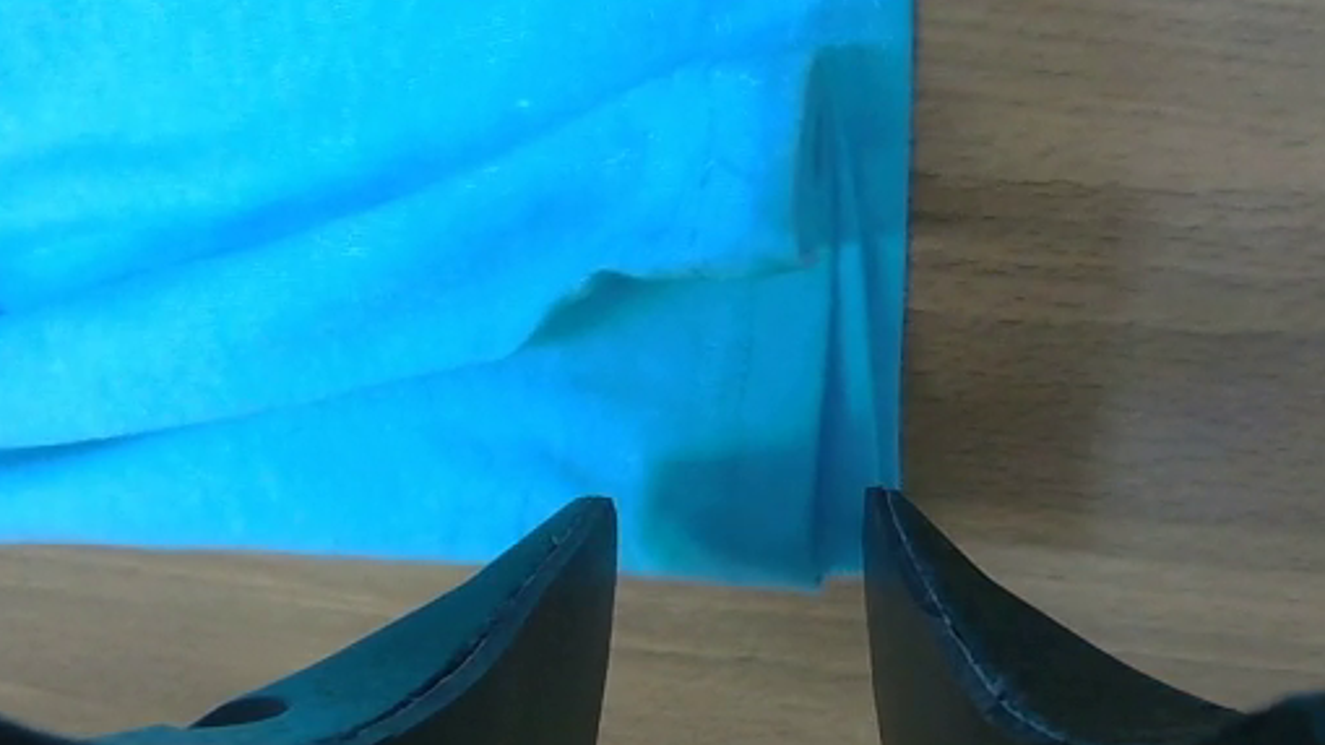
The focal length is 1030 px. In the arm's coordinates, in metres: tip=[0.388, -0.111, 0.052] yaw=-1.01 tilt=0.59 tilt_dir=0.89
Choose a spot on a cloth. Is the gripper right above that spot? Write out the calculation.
Cloth: pixel (423, 115)
Going straight down, the gripper lands at: (760, 477)
Error right in the picture ~ -0.053 m
Error up in the picture ~ 0.055 m
Picture right, in the arm's axes = (cos(yaw), sin(yaw)) = (cos(-1.01), sin(-1.01)) = (0.532, -0.847)
Picture up, in the arm's axes = (-sin(yaw), cos(yaw)) = (0.847, 0.532)
Move = error right * picture right + error up * picture up = -0.053 * (0.532, -0.847) + 0.055 * (0.847, 0.532) = (0.018, 0.074) m
Target = tip + move = (0.388, -0.111) + (0.018, 0.074) = (0.406, -0.037) m
Length of the move = sqrt(0.018**2 + 0.074**2) = 0.076 m
Lined up (within 0.02 m)? 0.076 >= 0.02, so no
